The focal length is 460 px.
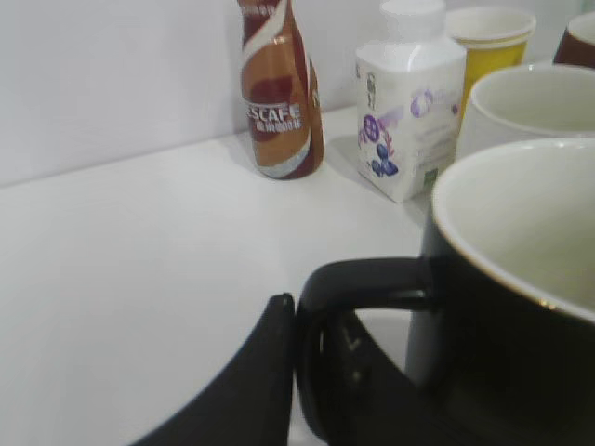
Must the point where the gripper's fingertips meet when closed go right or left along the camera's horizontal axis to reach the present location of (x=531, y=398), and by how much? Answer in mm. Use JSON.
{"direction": "right", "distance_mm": 39}

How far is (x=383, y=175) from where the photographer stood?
31.7 cm

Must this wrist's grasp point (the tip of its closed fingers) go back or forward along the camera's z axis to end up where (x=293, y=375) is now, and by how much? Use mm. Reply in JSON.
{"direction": "back", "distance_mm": 19}

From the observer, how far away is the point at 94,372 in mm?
230

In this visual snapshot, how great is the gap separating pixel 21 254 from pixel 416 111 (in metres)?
0.278

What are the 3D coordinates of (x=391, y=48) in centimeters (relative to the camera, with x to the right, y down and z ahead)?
(5.6, -9.5, 27.4)

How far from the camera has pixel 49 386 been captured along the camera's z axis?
0.743ft

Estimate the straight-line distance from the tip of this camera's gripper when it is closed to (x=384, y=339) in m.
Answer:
0.119

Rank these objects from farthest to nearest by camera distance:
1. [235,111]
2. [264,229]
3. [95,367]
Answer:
[235,111]
[264,229]
[95,367]

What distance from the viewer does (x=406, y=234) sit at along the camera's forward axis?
0.287 m

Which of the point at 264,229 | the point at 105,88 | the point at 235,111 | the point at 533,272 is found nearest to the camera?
the point at 533,272

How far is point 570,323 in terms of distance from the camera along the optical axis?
7.2 centimetres

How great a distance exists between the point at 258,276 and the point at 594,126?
0.662ft

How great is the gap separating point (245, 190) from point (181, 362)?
0.150 meters

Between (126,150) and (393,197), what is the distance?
0.786 ft

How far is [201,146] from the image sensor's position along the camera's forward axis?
41.2 centimetres

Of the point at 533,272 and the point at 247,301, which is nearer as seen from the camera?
the point at 533,272

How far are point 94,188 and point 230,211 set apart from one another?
12.6 cm

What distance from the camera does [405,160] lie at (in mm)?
298

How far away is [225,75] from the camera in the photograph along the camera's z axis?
0.394m

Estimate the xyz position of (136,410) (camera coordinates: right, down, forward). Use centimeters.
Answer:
(-7.4, 9.2, 21.0)

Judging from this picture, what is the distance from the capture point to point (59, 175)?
396 millimetres

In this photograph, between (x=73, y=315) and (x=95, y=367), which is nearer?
(x=95, y=367)

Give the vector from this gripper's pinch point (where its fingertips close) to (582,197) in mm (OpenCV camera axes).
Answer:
(78, -38, 11)

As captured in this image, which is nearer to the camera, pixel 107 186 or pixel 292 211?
pixel 292 211

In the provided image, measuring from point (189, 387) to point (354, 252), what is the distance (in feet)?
0.397

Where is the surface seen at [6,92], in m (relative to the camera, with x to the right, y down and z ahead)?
(-0.224, -0.089, 0.354)
